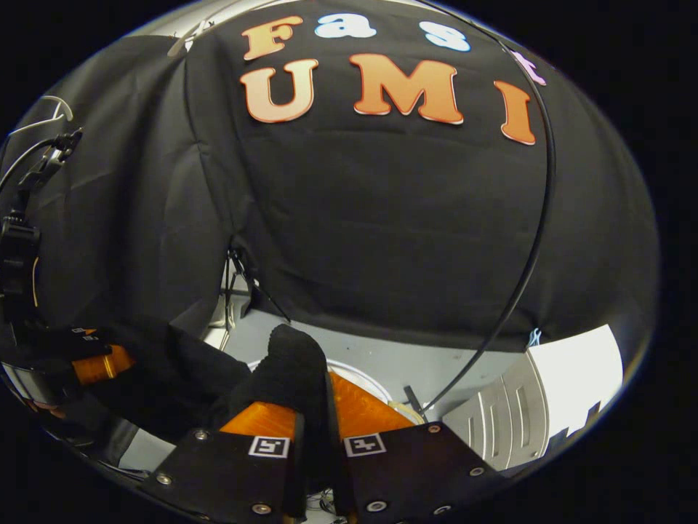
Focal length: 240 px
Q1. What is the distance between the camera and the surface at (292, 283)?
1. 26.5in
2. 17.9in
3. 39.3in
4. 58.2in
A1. 3. 39.3in

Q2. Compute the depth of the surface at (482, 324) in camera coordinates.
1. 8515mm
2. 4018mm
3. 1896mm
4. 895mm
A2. 4. 895mm

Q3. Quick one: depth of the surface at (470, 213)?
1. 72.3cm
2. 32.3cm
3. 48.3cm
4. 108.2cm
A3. 1. 72.3cm

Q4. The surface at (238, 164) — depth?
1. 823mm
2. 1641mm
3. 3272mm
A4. 1. 823mm

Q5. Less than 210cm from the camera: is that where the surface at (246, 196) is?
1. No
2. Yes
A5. 2. Yes

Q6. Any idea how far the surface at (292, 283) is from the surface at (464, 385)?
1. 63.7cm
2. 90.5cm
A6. 2. 90.5cm

